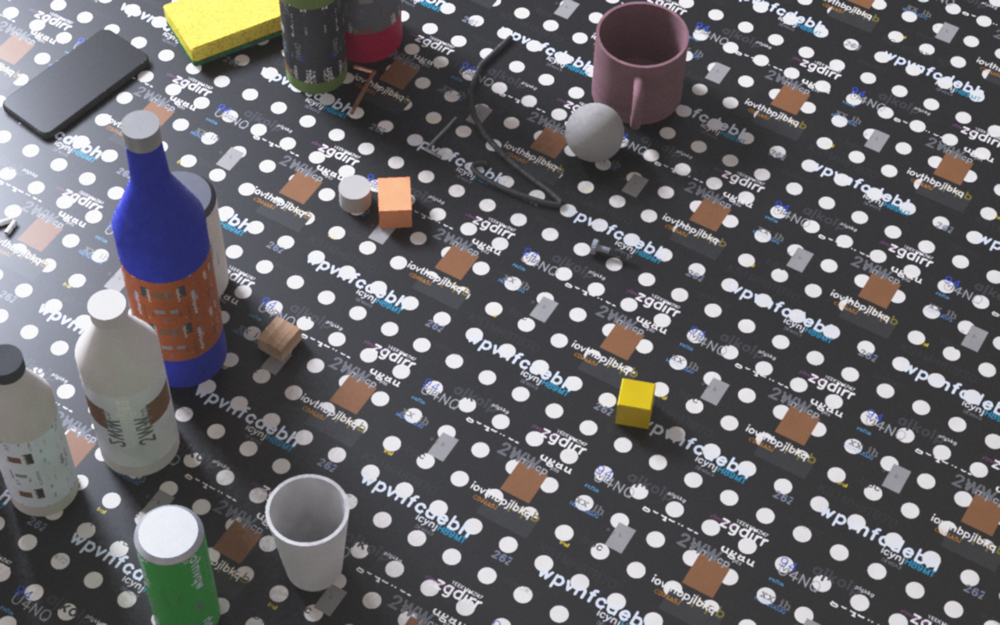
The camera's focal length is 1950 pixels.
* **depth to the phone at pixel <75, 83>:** 1.93 m.
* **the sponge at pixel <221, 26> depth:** 1.96 m.
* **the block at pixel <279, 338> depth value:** 1.74 m.
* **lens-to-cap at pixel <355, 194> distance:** 1.84 m.
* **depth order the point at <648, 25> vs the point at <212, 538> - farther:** The point at <648, 25>.
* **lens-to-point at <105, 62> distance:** 1.95 m.
